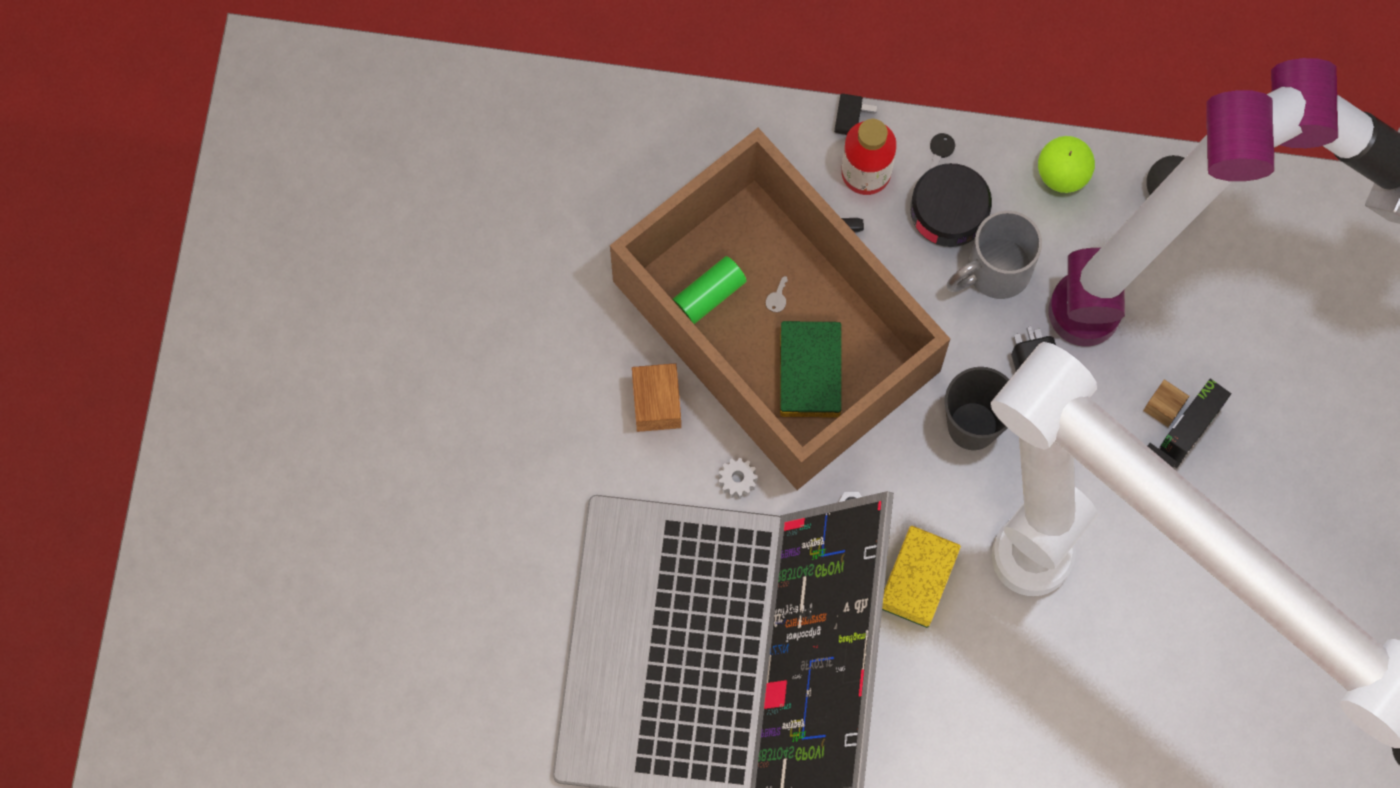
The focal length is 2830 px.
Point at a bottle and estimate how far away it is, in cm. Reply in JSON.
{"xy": [868, 157], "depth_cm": 294.7}
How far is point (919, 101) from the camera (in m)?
3.921
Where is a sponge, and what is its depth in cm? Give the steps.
Location: (810, 369)
Edge pixels: (811, 321), (811, 416)
Apparent size = 416 − 321 = 95 px
Physical size ≈ 10.2 cm
Depth = focal length × physical size ÷ apparent size = 2830 × 10.2 ÷ 95 = 303.9 cm
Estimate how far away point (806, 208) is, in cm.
294.1
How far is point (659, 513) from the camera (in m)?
2.928
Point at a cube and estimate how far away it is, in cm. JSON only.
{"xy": [1166, 403], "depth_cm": 294.0}
